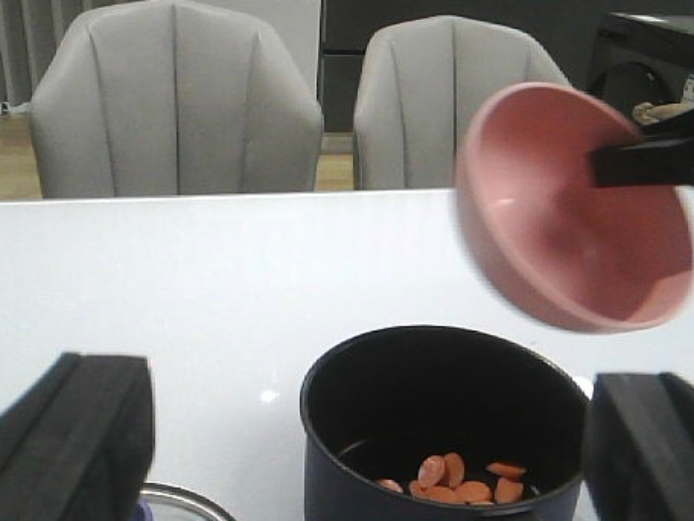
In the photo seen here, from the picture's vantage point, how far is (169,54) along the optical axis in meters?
1.316

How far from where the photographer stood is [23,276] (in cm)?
72.4

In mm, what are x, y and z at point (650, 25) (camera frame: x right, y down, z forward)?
(881, -682, 2122)

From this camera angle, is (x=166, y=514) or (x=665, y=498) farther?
(x=166, y=514)

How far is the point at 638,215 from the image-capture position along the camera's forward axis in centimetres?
38.4

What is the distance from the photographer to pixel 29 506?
0.257 ft

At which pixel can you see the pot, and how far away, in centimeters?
(410,514), 36.2 centimeters

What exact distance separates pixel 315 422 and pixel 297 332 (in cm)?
20.2

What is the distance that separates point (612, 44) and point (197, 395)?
6.866ft

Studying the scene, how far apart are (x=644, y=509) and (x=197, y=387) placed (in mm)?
517

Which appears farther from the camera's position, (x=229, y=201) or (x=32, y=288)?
(x=229, y=201)

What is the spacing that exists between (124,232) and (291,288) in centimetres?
21.9

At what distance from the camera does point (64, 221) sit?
0.841 m

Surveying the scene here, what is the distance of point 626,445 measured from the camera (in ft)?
0.302

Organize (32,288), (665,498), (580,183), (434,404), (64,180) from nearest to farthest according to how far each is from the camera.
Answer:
(665,498), (580,183), (434,404), (32,288), (64,180)

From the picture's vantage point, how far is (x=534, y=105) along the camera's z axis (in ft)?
1.221

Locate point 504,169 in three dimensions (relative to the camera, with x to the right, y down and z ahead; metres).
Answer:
(0.083, -0.048, 0.388)

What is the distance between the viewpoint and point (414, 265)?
790 millimetres
